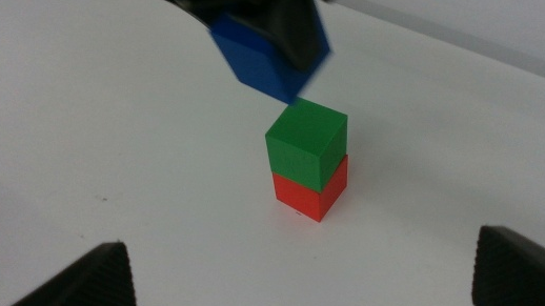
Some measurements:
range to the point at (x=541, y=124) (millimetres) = 500
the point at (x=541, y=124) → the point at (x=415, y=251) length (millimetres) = 211
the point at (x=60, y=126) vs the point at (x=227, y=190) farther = point at (x=60, y=126)
